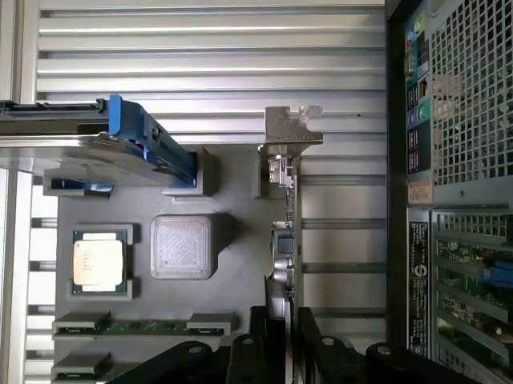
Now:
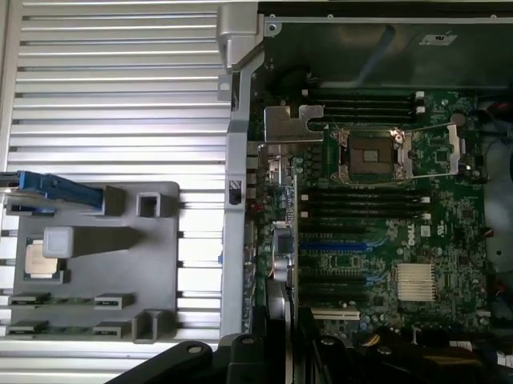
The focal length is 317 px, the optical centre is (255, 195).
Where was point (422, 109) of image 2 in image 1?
out of view
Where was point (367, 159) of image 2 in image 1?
out of view
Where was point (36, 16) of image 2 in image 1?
out of view
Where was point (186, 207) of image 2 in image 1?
[311, 183]
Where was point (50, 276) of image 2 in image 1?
[112, 288]
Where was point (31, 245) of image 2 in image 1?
[81, 241]
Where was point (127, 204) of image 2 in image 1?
[223, 178]
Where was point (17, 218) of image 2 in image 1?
[54, 199]
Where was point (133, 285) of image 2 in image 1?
[237, 301]
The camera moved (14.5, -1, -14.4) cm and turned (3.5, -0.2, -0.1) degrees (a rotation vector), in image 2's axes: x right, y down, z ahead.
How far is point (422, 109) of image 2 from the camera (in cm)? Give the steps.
Match in image 1: out of view, so can't triangulate
Estimated depth ~ 39.5 cm
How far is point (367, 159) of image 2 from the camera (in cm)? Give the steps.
Match in image 1: out of view, so can't triangulate
Estimated depth ~ 40.5 cm
